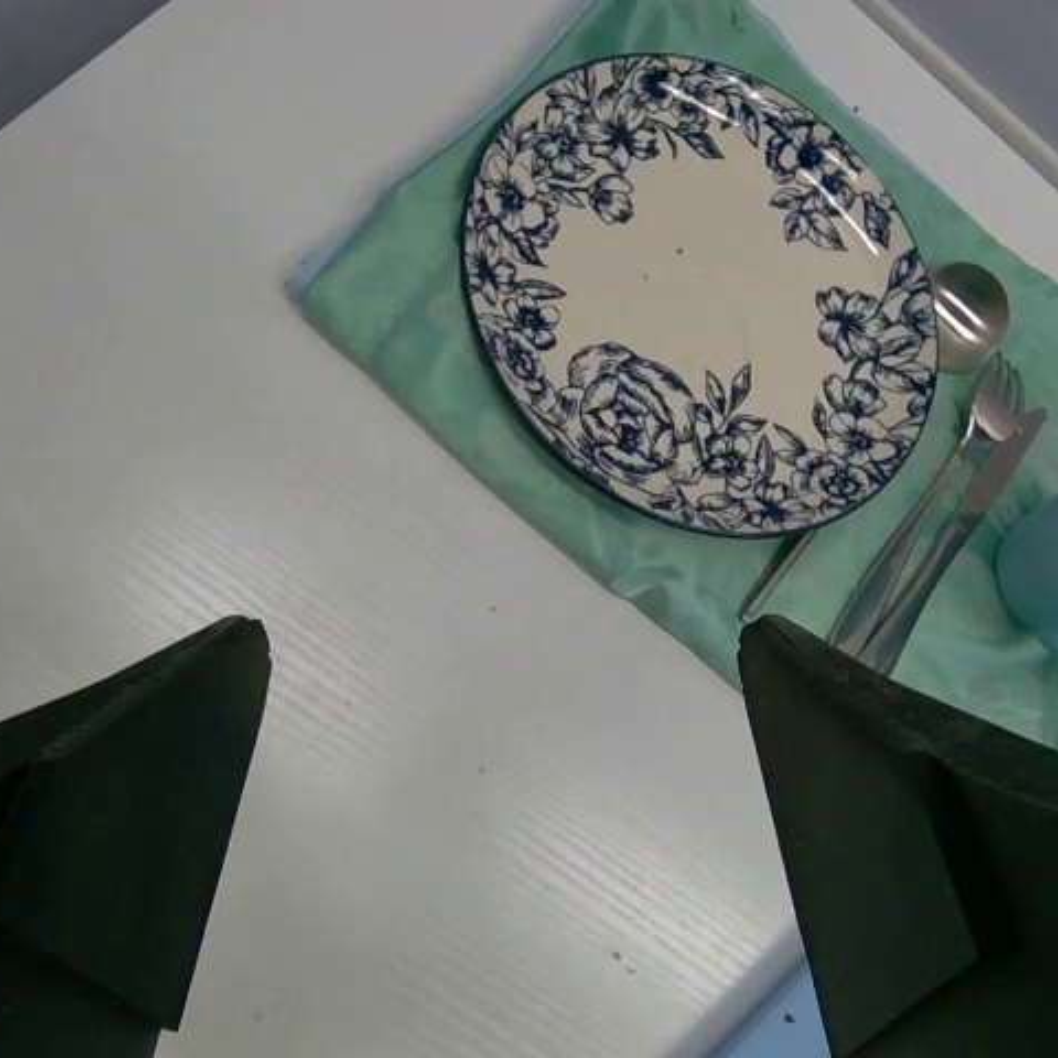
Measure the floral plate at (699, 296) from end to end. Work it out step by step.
Real span ~ 21.3 cm
Edges: (555, 78), (844, 511)
Span in pixels = sqrt((844 - 555)**2 + (511 - 78)**2) = 521 px
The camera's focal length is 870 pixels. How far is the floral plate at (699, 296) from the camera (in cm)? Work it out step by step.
Depth = focal length * real span / span in pixels = 870 * 21.3 / 521 = 35.6 cm
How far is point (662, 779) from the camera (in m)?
0.32
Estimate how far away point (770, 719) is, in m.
0.14
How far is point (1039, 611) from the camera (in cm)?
36.9
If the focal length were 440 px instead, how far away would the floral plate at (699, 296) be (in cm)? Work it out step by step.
Depth = focal length * real span / span in pixels = 440 * 21.3 / 521 = 18.0 cm
